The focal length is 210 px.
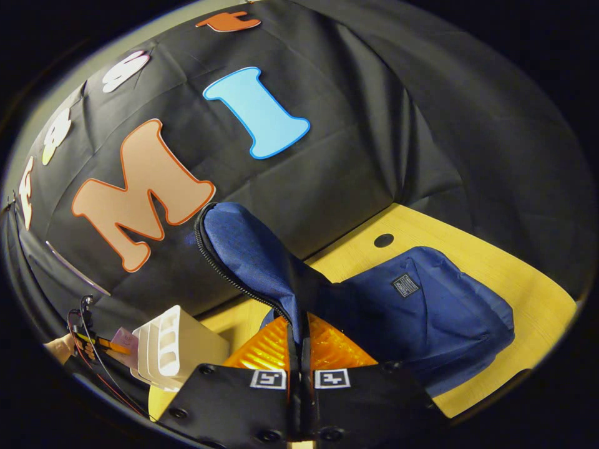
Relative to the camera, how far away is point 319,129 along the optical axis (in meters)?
0.43

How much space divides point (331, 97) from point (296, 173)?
252 mm

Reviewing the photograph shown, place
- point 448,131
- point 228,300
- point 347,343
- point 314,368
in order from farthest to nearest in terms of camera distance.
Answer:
point 228,300, point 448,131, point 347,343, point 314,368

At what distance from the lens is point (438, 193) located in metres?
0.54

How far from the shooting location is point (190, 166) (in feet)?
1.30

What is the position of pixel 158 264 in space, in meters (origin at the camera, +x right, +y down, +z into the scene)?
(-0.399, 0.123, 0.451)

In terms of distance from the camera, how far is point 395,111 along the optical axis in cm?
44.5

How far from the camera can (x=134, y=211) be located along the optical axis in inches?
14.78

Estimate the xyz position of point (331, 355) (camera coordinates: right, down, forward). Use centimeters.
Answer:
(1.6, 7.5, 8.1)

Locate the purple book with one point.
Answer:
(124, 342)

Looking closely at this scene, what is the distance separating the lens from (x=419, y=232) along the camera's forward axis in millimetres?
434

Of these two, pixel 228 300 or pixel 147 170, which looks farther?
pixel 228 300

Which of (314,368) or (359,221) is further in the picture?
(359,221)

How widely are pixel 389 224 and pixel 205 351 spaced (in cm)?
61.9

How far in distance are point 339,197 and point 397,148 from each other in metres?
0.25

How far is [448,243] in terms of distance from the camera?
1.152ft

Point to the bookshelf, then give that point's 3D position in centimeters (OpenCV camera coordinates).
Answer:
[175,349], at (-26.4, 29.6, 27.8)

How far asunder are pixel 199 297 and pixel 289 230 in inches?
15.16

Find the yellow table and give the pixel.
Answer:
(525,299)

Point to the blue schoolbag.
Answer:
(430, 312)

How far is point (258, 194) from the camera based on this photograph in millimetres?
453
